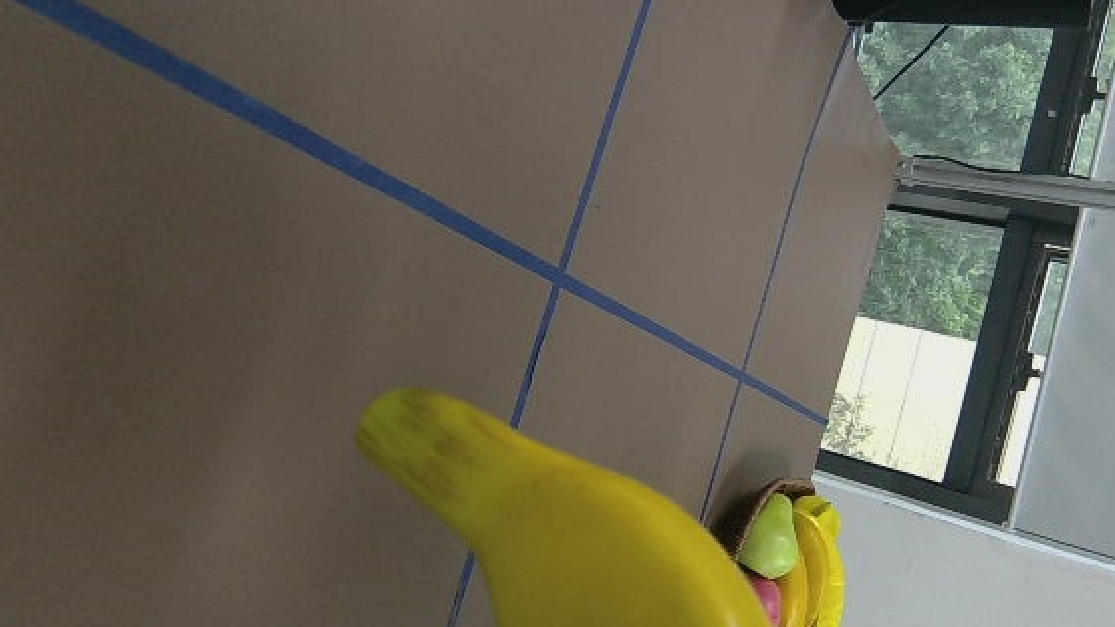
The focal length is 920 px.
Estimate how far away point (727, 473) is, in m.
0.98
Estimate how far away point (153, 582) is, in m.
0.39
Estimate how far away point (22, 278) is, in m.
0.31
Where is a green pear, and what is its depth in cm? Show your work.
Location: (770, 548)
Endpoints: (758, 574), (791, 508)
Apparent size = sqrt((791 - 758)**2 + (574 - 508)**2) = 74 px
Physical size ~ 7.8 cm
Depth = focal length * physical size / apparent size = 920 * 7.8 / 74 = 97.0 cm
